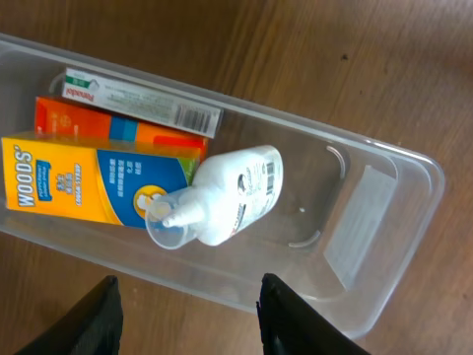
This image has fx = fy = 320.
(1) From the camera's point of view, which is nearer: the container near (335,240) or the big smooth white plastic bottle near (204,212)?
Solution: the big smooth white plastic bottle
(2) Any idea how wide the big smooth white plastic bottle near (204,212) is?
Solution: 51mm
(3) Distance between the yellow box near (88,178) and the orange box near (64,118) please
Solution: 65mm
